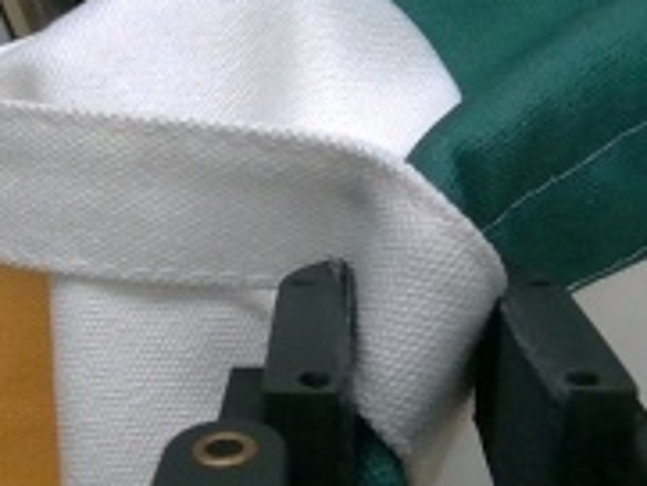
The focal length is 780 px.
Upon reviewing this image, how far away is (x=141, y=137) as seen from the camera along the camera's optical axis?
0.299ft

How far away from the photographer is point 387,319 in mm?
91

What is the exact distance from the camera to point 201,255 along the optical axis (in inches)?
3.75

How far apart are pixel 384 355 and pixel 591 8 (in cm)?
6.5

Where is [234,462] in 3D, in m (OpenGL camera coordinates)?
(-0.008, -0.019, -0.066)

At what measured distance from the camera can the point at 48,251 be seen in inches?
3.77

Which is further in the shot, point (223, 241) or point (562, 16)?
point (562, 16)

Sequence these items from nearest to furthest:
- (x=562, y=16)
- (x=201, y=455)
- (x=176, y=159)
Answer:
(x=201, y=455)
(x=176, y=159)
(x=562, y=16)

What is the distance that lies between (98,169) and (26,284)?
0.048 metres

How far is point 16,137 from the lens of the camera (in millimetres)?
92

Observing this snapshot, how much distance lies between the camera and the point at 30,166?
9.3 cm

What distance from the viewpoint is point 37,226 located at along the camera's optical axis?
95 millimetres

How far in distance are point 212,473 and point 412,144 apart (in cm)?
5.1

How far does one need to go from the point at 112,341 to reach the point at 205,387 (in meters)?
0.013

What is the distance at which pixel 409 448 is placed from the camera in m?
0.089

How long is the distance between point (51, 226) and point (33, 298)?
0.139 feet

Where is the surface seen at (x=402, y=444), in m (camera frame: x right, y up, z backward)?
(0.009, -0.023, -0.088)

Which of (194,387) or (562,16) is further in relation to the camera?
(562,16)

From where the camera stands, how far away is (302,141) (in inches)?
3.54

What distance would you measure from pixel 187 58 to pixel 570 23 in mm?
56

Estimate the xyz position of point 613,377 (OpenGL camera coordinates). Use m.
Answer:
(0.028, -0.013, -0.073)

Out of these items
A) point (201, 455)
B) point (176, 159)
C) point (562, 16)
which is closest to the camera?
point (201, 455)

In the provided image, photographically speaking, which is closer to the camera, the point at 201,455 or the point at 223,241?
the point at 201,455
